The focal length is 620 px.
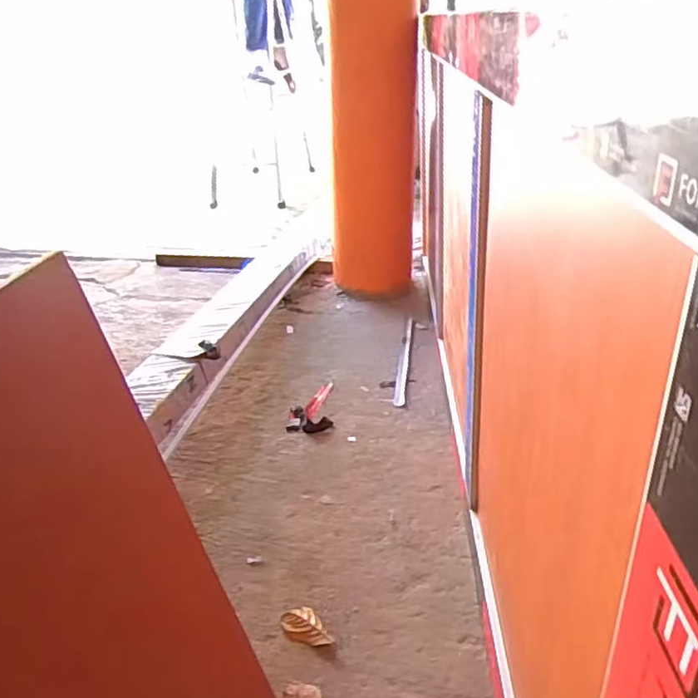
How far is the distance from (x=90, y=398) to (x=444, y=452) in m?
0.93

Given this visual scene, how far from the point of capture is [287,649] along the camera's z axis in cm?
86.5

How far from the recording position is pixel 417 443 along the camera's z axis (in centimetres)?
131.7

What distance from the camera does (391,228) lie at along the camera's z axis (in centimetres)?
194.1

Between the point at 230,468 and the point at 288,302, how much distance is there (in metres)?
0.82

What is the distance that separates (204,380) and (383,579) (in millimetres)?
576

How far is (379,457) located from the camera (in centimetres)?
127.7

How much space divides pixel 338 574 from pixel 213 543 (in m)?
0.23

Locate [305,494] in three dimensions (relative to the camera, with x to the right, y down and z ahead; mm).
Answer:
(-84, 282, 1172)

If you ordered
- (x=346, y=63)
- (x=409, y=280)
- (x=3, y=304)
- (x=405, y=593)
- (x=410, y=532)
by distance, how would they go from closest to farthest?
1. (x=3, y=304)
2. (x=405, y=593)
3. (x=410, y=532)
4. (x=346, y=63)
5. (x=409, y=280)

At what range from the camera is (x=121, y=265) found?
2248 mm

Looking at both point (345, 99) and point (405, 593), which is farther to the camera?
point (345, 99)

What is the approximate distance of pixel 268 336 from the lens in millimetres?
1745

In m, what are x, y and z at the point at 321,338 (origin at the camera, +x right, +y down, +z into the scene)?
(-0.080, -0.025, 1.758)

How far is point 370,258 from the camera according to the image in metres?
1.96

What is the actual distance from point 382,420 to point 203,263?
1.06 m

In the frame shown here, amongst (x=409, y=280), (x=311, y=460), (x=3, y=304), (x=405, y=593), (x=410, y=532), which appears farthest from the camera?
(x=409, y=280)

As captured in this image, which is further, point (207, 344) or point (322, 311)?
point (322, 311)

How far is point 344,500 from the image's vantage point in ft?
3.79

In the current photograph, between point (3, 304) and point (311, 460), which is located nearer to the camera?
point (3, 304)

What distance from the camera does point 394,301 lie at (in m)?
1.99

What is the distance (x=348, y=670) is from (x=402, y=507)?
35.2 centimetres

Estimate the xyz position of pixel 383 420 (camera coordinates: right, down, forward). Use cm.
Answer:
(7.7, 16.3, 139.4)
